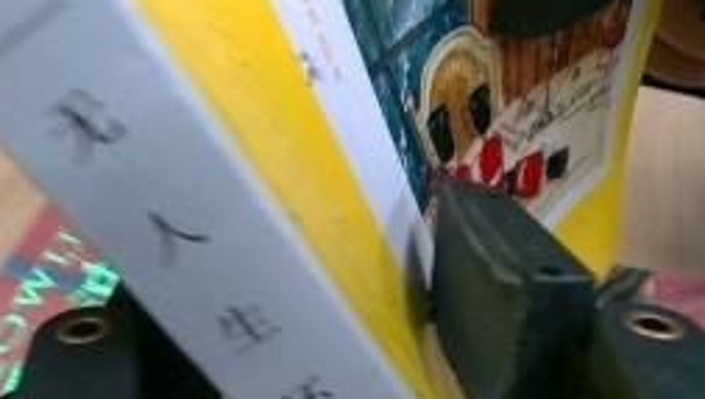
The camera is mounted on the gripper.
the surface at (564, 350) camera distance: 3.1 inches
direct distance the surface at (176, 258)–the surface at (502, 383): 1.8 inches
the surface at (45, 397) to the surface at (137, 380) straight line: 0.4 inches
